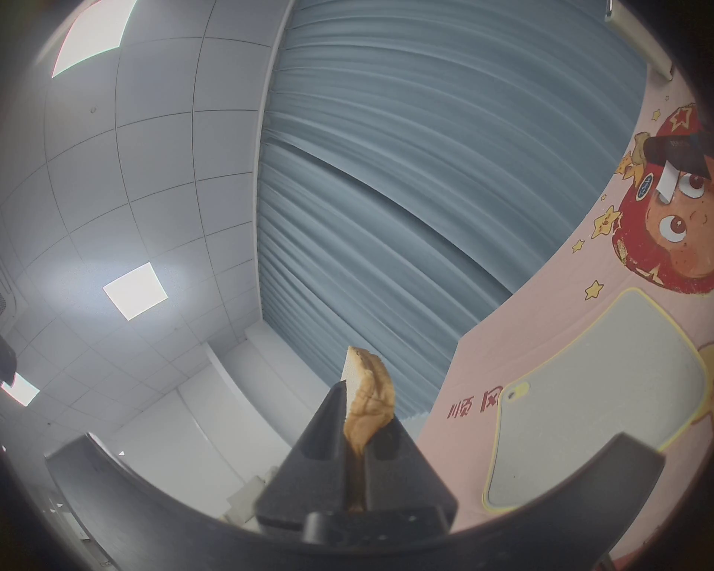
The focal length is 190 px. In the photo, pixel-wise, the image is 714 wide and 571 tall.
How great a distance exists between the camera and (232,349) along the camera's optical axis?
3.324m

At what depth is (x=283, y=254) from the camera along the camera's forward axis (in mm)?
2041

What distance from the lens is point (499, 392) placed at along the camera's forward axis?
244mm

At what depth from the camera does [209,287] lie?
2.117m

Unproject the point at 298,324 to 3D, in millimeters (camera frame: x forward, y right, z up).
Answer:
(2617, -823, -544)

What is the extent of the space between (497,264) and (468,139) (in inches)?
23.71

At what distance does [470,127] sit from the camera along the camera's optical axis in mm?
626

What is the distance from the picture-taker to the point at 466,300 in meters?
1.005

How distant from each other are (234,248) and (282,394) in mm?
2577

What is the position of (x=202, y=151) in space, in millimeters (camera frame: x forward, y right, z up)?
(1139, -1291, 1123)

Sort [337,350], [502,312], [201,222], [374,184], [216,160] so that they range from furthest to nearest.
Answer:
1. [337,350]
2. [201,222]
3. [216,160]
4. [374,184]
5. [502,312]

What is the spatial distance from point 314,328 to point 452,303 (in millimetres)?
1740

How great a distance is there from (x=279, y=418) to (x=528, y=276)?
3.725m

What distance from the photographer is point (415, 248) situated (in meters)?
1.067

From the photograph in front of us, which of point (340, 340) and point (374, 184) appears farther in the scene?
point (340, 340)

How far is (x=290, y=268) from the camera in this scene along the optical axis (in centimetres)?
208.0

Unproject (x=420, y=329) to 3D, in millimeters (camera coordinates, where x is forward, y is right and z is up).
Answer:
(1340, 455, -315)

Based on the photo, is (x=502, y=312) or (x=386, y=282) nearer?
(x=502, y=312)

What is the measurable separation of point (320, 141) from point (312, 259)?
97.8 cm

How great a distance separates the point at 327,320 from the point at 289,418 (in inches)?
86.30

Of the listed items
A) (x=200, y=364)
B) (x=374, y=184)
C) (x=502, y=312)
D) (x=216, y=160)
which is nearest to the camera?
(x=502, y=312)

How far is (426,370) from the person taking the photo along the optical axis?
4.884ft

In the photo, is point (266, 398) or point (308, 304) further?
point (266, 398)
